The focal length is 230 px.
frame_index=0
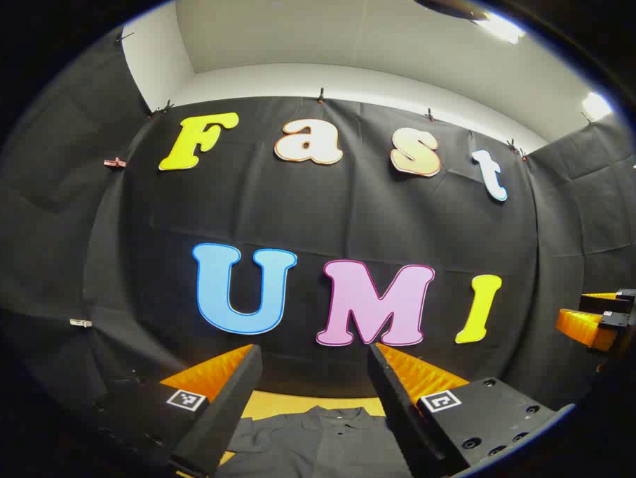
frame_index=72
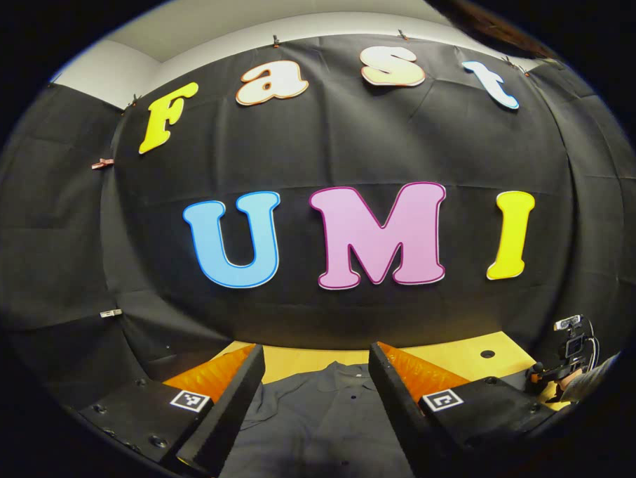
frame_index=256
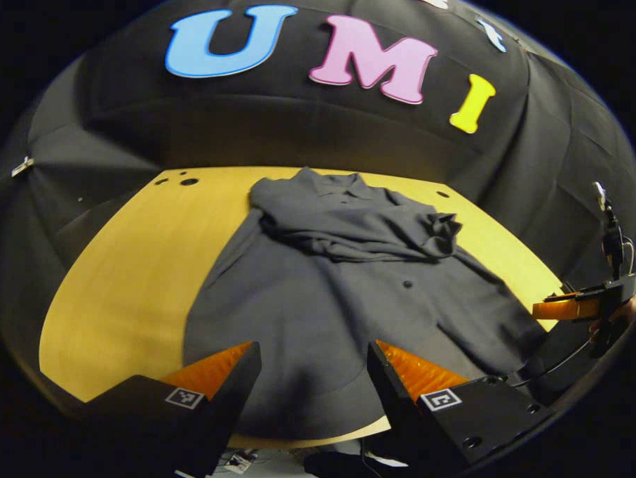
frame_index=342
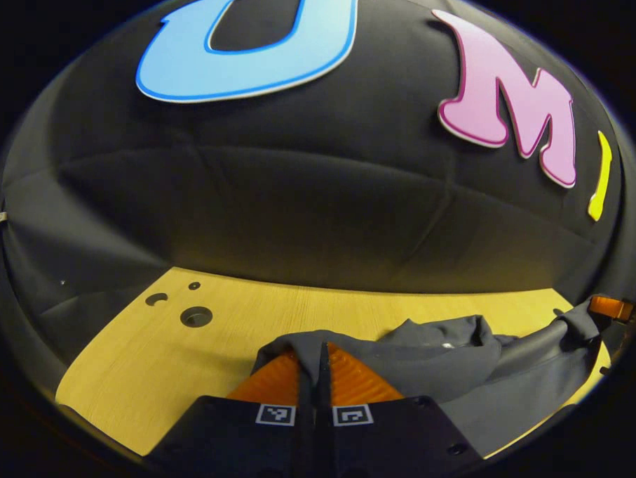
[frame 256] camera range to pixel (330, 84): 479 millimeters
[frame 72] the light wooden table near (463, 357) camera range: 537 millimeters
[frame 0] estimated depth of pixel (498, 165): 715 millimeters
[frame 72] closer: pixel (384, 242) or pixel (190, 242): pixel (384, 242)
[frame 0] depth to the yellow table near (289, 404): 608 millimeters
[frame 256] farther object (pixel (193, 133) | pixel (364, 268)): pixel (193, 133)
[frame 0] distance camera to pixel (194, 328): 639 millimeters
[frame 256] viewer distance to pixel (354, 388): 162 millimeters
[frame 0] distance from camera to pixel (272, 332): 650 millimeters
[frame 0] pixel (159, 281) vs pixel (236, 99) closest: pixel (159, 281)
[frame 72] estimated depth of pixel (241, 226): 641 millimeters
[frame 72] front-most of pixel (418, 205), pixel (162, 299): pixel (418, 205)
